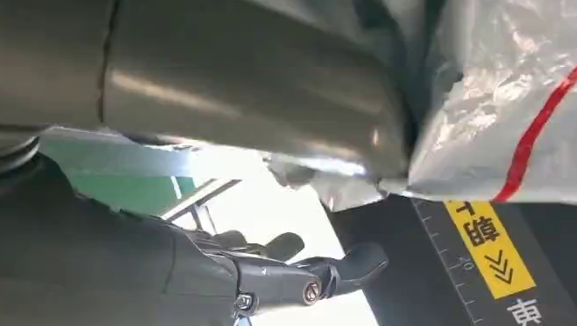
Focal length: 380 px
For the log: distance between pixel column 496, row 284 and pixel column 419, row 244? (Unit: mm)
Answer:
45 mm
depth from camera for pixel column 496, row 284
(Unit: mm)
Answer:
210 mm
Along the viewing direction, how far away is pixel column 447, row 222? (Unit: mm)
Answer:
224 mm
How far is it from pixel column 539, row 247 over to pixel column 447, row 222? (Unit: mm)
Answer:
47 mm
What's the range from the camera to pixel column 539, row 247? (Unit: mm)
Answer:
203 mm
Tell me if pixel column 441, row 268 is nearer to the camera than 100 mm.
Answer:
no
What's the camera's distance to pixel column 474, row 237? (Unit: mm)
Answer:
217 mm
